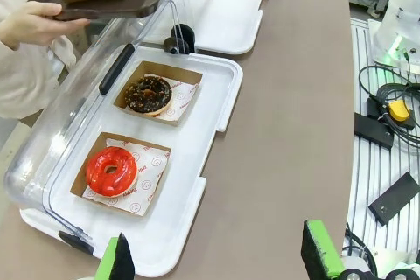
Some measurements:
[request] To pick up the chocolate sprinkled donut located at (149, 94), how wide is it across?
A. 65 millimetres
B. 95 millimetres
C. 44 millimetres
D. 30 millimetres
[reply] B
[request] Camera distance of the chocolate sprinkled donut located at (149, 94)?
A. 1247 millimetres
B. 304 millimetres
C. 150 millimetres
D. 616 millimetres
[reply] D
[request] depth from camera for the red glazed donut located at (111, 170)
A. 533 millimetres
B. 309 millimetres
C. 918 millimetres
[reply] A
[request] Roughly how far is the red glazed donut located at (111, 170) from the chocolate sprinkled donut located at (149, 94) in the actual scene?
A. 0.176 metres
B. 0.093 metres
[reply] A
